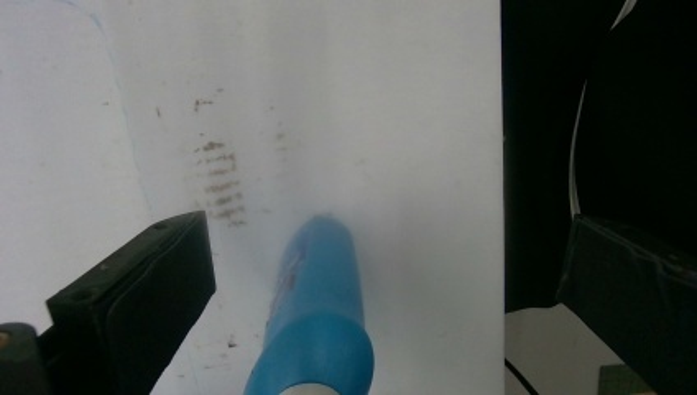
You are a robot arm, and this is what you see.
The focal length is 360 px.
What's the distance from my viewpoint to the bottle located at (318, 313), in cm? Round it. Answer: In camera coordinates, the bottle located at (318, 313) has a depth of 16 centimeters.
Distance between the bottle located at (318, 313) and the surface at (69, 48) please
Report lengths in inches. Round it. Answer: The surface at (69, 48) lies at a distance from the bottle located at (318, 313) of about 11 inches.
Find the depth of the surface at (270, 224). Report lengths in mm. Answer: From the viewpoint of this photo, the surface at (270, 224) is 304 millimeters away.
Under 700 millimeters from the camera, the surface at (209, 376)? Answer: Yes.
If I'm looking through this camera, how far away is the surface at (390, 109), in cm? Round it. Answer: Relative to the camera, the surface at (390, 109) sits at a depth of 29 centimeters.
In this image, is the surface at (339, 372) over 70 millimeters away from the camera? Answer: Yes.
